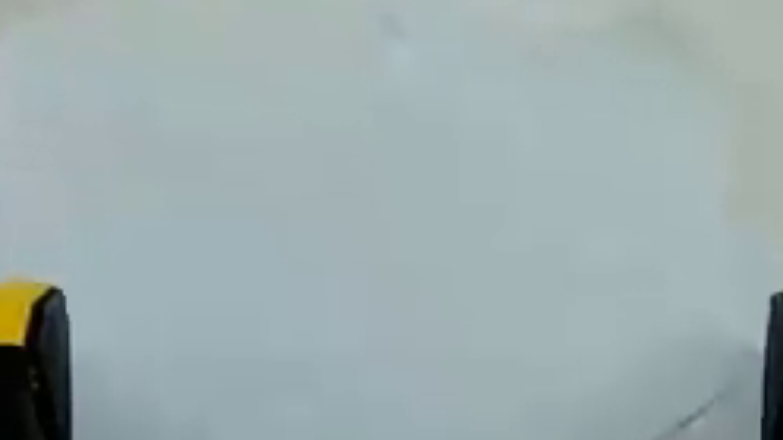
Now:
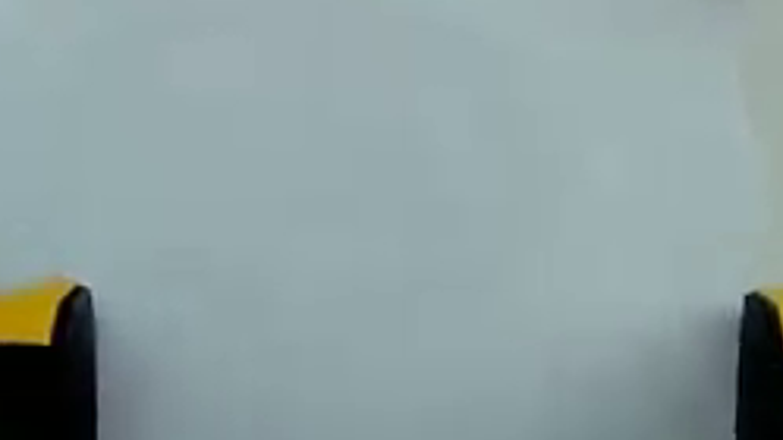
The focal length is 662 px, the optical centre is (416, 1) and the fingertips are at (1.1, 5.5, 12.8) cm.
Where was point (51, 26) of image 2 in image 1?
[23, 129]
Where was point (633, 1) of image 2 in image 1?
[599, 39]
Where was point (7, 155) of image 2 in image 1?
out of view
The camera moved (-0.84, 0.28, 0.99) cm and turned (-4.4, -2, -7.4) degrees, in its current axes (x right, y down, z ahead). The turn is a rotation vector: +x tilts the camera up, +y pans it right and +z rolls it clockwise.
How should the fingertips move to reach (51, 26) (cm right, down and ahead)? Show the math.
In image 1: (23, 129)
Lens distortion: too large to triangulate
Estimated depth ≈ 22.5 cm
Right of the camera ≈ -13.9 cm
Down from the camera ≈ 1.0 cm
From the fingertips = (right, down, depth) − fingertips = (-13.9, 1.0, 22.5) − (1.1, 5.5, 12.8) = (-15.0, -4.5, 9.7) cm
Is that point where the fingertips would close? no
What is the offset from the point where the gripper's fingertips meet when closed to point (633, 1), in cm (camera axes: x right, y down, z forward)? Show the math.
In image 1: (599, 39)
Lens distortion: too large to triangulate
Estimated depth ≈ 24.7 cm
Right of the camera ≈ 8.4 cm
Down from the camera ≈ 0.0 cm
From the fingertips = (right, down, depth) − fingertips = (8.4, 0.0, 24.7) − (1.1, 5.5, 12.8) = (7.3, -5.5, 11.9) cm
Is that point where the fingertips would close? no
